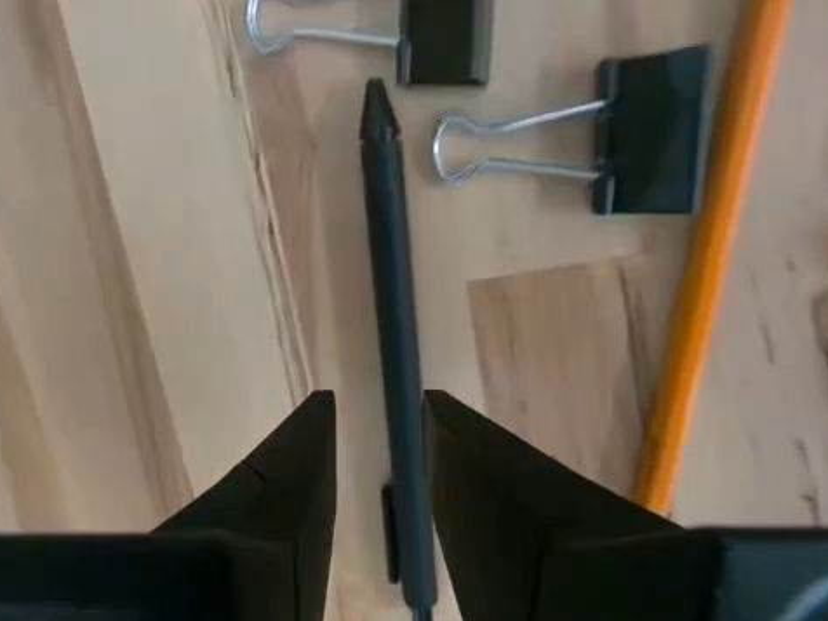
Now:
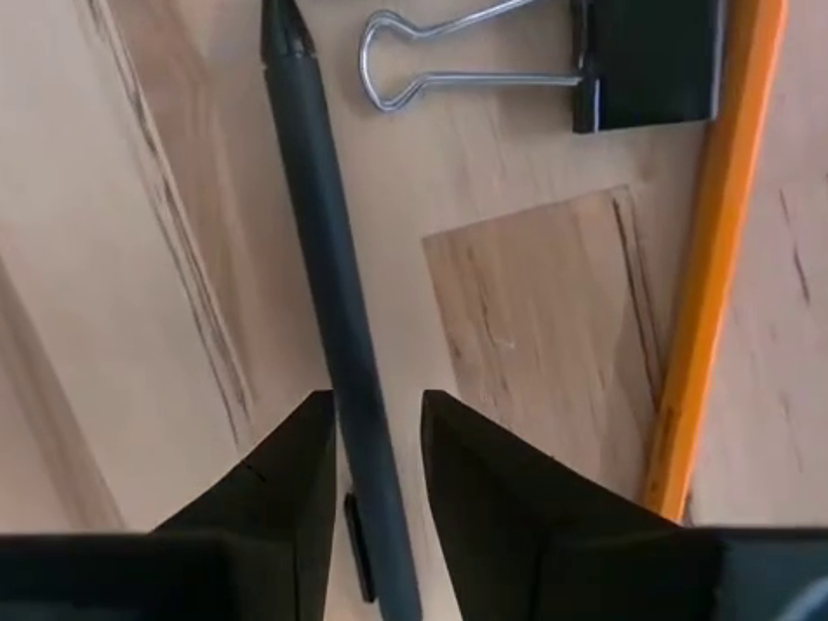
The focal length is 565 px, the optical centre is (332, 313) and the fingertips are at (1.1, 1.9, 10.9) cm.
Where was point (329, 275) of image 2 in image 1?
[393, 302]
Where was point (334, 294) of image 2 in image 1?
[395, 317]
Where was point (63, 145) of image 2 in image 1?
[193, 182]
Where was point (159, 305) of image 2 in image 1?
[248, 310]
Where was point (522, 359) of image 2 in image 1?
[539, 383]
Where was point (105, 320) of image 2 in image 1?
[203, 320]
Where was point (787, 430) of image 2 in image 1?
[753, 464]
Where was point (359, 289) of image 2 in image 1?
[414, 316]
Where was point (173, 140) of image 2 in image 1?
[280, 187]
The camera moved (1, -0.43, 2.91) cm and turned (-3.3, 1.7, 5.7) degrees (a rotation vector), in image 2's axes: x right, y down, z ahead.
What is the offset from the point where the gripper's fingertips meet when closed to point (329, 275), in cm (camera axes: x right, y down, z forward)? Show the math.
In image 1: (393, 302)
Lens distortion: small
Without the rotation = (393, 302) rotated by (3.3, -1.7, -5.7) degrees = (373, 264)
Disparity in x = 373 - 329 = 44 px
Pixels from centre = 373 - 332 = 41 px
Depth = (focal length * move right - pixels from centre * move ahead) / disparity = (565 * 1 - 41 * 2.91) / 44 = (565 - 119.31) / 44 = 445.69 / 44 = 10.1 cm
Right of the camera = (x - centre x) * depth / focal length = (329 - 332) * 10.1 / 565 = -0.1 cm
Down from the camera = (y - centre y) * depth / focal length = (275 - 313) * 10.1 / 565 = -0.7 cm
From the fingertips = (right, down, depth) - fingertips = (-0.1, -0.7, 10.1) - (1.1, 1.9, 10.9) = (-1.2, -2.6, -0.8) cm
If I closed now, would that point be between the fingertips? no
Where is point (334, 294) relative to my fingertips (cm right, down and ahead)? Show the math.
In image 1: (395, 317)
Lens distortion: small
Without the rotation = (395, 317) rotated by (3.3, -1.7, -5.7) degrees = (377, 279)
Disparity in x = 377 - 334 = 43 px
Pixels from centre = 377 - 332 = 45 px
Depth = (focal length * move right - pixels from centre * move ahead) / disparity = (565 * 1 - 45 * 2.91) / 43 = (565 - 130.95) / 43 = 434.05 / 43 = 10.1 cm
Right of the camera = (x - centre x) * depth / focal length = (334 - 332) * 10.1 / 565 = 0.0 cm
Down from the camera = (y - centre y) * depth / focal length = (294 - 313) * 10.1 / 565 = -0.3 cm
From the fingertips = (right, down, depth) - fingertips = (0.0, -0.3, 10.1) - (1.1, 1.9, 10.9) = (-1.1, -2.2, -0.8) cm
If I closed now, would that point be between the fingertips? no
